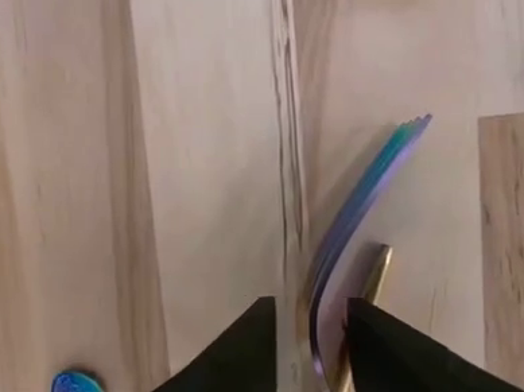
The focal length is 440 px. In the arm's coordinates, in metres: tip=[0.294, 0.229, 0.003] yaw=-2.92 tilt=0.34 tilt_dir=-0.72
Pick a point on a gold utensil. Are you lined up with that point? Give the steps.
Gold utensil: pixel (379, 272)
Where the gripper would land: (321, 306)
Error right in the picture ≈ 0.014 m
Error up in the picture ≈ 0.009 m
Picture right, in the arm's axes = (cos(yaw), sin(yaw)) = (cos(-2.92), sin(-2.92)) = (-0.976, -0.220)
Picture up, in the arm's axes = (-sin(yaw), cos(yaw)) = (0.220, -0.976)
Move = error right * picture right + error up * picture up = 0.014 * (-0.976, -0.220) + 0.009 * (0.220, -0.976) = (-0.012, -0.012) m
New position = tip + move = (0.294, 0.229) + (-0.012, -0.012) = (0.282, 0.217) m
Distance to move = sqrt((-0.012)^2 + (-0.012)^2) = 0.017 m
Lined up (within 0.02 m)? 0.017 < 0.02, so yes
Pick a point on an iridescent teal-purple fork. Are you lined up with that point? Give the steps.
Iridescent teal-purple fork: pixel (356, 198)
Where the gripper would land: (321, 306)
Error right in the picture ≈ 0.008 m
Error up in the picture ≈ 0.028 m
Picture right, in the arm's axes = (cos(yaw), sin(yaw)) = (cos(-2.92), sin(-2.92)) = (-0.976, -0.220)
Picture up, in the arm's axes = (-sin(yaw), cos(yaw)) = (0.220, -0.976)
Move = error right * picture right + error up * picture up = 0.008 * (-0.976, -0.220) + 0.028 * (0.220, -0.976) = (-0.002, -0.029) m
New position = tip + move = (0.294, 0.229) + (-0.002, -0.029) = (0.292, 0.200) m
Distance to move = sqrt((-0.002)^2 + (-0.029)^2) = 0.029 m
Lined up (within 0.02 m)? 0.029 >= 0.02, so no
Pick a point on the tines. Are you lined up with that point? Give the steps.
Tines: pixel (411, 127)
Where the gripper would land: (321, 306)
Error right in the picture ≈ 0.022 m
Error up in the picture ≈ 0.045 m
Picture right, in the arm's axes = (cos(yaw), sin(yaw)) = (cos(-2.92), sin(-2.92)) = (-0.976, -0.220)
Picture up, in the arm's axes = (-sin(yaw), cos(yaw)) = (0.220, -0.976)
Move = error right * picture right + error up * picture up = 0.022 * (-0.976, -0.220) + 0.045 * (0.220, -0.976) = (-0.012, -0.049) m
New position = tip + move = (0.294, 0.229) + (-0.012, -0.049) = (0.282, 0.180) m
Distance to move = sqrt((-0.012)^2 + (-0.049)^2) = 0.050 m
Lined up (within 0.02 m)? 0.050 >= 0.02, so no
